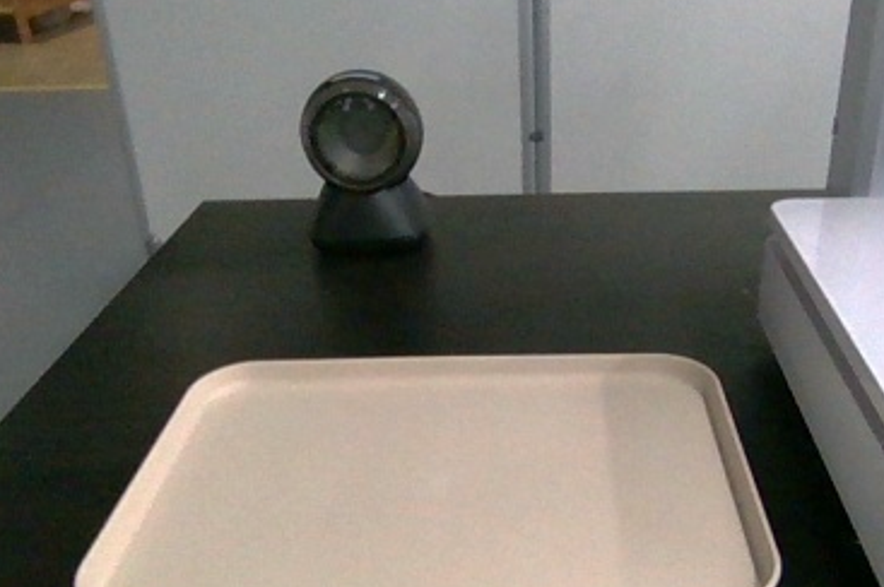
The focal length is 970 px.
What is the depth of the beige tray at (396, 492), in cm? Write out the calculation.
Real size ≈ 30.2 cm
Edges: (125, 496), (753, 487)
Apparent size = √((753 − 125)² + (496 − 487)²) = 628 px
Distance = focal length × real size / apparent size = 970 × 30.2 / 628 = 46.6 cm
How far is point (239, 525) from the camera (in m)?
0.461
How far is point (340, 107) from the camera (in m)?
0.717
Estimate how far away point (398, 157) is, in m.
0.733
